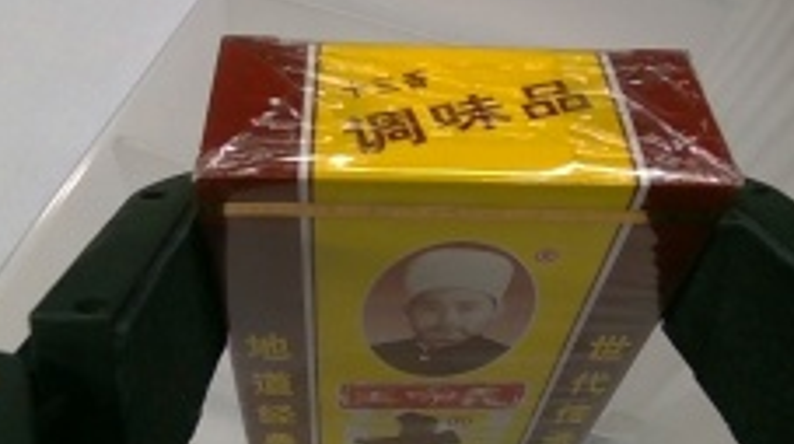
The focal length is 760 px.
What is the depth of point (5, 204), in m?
0.221
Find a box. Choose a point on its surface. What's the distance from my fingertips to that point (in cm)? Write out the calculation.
Where the fingertips would meet: at (443, 211), depth ≈ 11.2 cm
Box: at (463, 197), depth ≈ 7.9 cm
Ahead = object depth − fingertip depth = 7.9 − 11.2 = -3.3 cm
Right of the fingertips ≈ -0.1 cm
Down from the fingertips ≈ -0.3 cm
Distance = √(ahead² + right² + down²) = √((-3.3)² + (-0.1)² + (-0.3)²) = 3.3 cm
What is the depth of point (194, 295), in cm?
8.1
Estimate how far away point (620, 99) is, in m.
0.087
